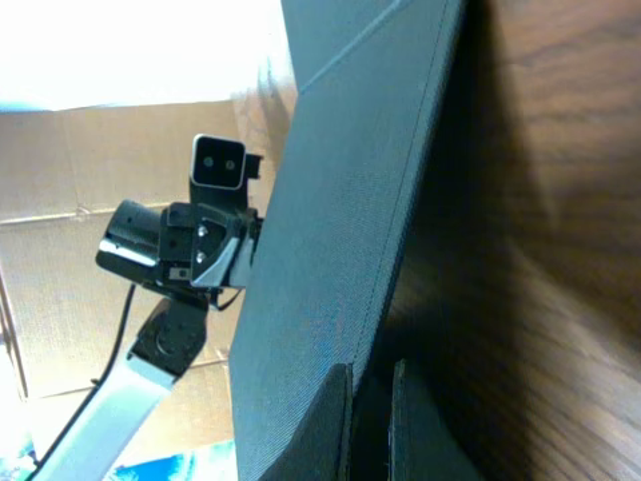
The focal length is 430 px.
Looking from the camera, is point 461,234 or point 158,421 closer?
point 461,234

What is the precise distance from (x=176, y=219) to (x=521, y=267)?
302mm

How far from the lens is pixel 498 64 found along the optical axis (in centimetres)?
8.7

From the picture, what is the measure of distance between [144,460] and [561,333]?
47.91 inches

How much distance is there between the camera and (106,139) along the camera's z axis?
0.94 meters

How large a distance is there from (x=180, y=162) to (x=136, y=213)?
0.59 m

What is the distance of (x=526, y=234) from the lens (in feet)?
0.30

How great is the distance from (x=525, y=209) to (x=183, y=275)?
12.29 inches

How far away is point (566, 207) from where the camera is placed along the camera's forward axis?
0.254 feet

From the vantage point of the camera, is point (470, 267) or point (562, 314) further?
point (470, 267)

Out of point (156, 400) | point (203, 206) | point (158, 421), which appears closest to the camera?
point (203, 206)

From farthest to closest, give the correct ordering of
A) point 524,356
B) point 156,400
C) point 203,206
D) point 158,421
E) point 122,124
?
point 158,421 > point 122,124 > point 156,400 > point 203,206 > point 524,356

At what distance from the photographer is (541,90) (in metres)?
0.08

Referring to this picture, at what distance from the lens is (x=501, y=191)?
0.10 m

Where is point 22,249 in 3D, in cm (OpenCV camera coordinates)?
(-61.7, 1.8, 93.4)

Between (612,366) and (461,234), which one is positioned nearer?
(612,366)

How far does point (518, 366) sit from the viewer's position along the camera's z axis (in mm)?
105

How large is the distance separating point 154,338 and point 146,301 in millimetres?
507

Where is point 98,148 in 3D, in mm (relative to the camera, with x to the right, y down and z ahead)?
(-467, -193, 940)

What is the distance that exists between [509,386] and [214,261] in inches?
9.91

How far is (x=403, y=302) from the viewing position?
0.18 m

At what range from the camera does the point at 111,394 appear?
430 mm

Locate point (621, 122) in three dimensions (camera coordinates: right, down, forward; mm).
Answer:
(46, -18, 62)
